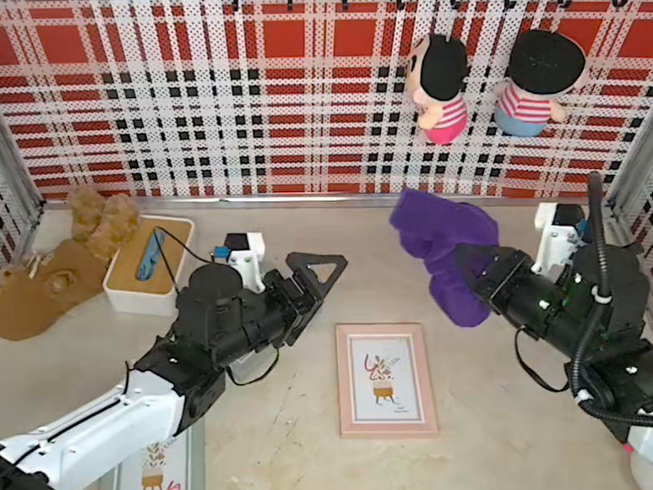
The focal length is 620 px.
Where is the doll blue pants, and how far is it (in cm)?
(508, 124), 102.5 cm
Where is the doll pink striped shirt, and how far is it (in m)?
(436, 64), 0.969 m
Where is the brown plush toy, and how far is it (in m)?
(33, 294), 0.982 m
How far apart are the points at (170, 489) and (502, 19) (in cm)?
87.7
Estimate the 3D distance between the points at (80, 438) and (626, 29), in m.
1.002
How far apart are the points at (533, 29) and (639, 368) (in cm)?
64.2
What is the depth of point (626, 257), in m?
0.583
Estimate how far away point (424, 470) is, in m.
0.903
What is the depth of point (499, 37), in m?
1.015
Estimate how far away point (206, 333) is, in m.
0.633
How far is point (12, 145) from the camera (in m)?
1.151
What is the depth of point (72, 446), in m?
0.500
